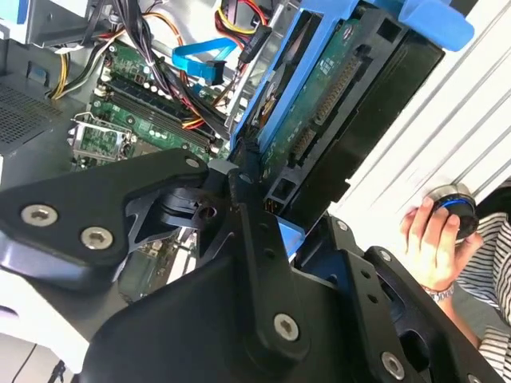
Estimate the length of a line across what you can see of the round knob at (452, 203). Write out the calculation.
True span ≈ 7.4 cm
Opposite edges: (442, 186), (470, 233)
Apparent span = √((470 − 442)² + (233 − 186)²) = 55 px
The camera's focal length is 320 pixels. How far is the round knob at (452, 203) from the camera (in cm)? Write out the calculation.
Distance from the camera = focal length × true span ÷ apparent span = 320 × 7.4 ÷ 55 = 43.1 cm
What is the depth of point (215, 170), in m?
0.12
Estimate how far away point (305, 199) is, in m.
0.12
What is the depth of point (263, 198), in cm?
11.7
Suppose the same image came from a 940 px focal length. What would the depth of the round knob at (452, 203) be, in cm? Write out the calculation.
Distance from the camera = focal length × true span ÷ apparent span = 940 × 7.4 ÷ 55 = 126.5 cm
